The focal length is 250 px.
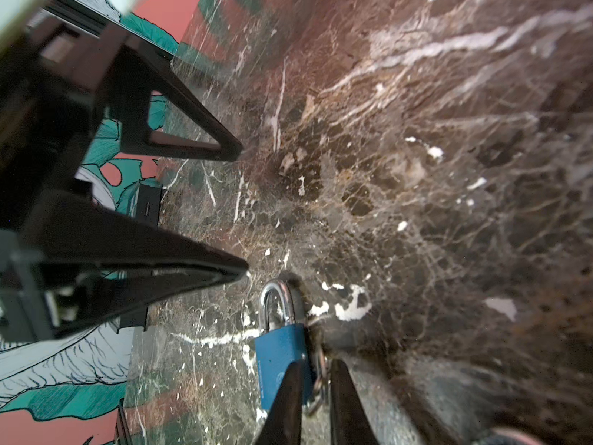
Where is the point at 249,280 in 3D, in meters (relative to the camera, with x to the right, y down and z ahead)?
(-0.034, 0.041, 0.188)

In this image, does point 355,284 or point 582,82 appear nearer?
point 582,82

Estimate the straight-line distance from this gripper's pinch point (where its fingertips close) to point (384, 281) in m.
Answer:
0.04

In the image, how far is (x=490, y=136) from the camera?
0.08 metres

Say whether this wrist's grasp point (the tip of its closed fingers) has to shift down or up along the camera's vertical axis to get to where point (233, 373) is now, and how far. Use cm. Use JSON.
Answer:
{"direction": "down", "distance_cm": 5.3}

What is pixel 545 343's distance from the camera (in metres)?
0.06

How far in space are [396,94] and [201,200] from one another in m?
0.25

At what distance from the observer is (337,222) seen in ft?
0.42

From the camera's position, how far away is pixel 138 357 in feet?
1.49

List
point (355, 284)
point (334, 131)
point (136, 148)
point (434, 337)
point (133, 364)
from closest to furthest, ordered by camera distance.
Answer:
point (434, 337), point (355, 284), point (334, 131), point (136, 148), point (133, 364)

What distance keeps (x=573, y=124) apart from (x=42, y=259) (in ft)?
0.48

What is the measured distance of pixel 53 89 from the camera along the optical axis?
104mm

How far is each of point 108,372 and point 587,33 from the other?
2.408 feet

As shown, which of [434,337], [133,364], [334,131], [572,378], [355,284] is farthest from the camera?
[133,364]

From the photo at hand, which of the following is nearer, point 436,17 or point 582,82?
point 582,82

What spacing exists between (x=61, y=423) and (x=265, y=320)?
599 mm

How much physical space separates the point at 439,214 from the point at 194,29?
56.0cm

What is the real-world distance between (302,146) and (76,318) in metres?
0.14

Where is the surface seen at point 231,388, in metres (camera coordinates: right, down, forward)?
(-0.048, 0.116, 0.186)

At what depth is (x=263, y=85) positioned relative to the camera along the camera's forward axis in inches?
8.67

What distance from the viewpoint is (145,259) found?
0.09m

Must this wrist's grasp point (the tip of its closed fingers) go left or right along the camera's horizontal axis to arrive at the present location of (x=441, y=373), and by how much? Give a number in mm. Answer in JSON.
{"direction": "right", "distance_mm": 44}

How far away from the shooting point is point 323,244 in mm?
133

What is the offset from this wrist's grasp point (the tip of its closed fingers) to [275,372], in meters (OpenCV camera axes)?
(-0.016, 0.018, 0.033)

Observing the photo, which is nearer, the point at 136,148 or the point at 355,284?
the point at 355,284

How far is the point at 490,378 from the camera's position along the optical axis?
0.07 metres

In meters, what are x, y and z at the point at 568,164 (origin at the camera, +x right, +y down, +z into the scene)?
(0.075, -0.015, 0.063)
